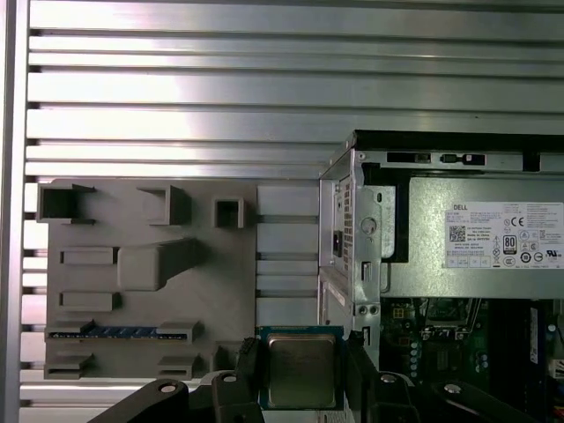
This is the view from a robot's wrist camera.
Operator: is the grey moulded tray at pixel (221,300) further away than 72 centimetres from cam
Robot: No
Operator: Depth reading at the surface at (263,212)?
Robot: 37.7 centimetres
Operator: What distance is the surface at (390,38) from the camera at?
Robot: 38.3 centimetres
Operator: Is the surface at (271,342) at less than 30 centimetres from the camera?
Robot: Yes
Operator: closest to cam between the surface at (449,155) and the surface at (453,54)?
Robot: The surface at (449,155)
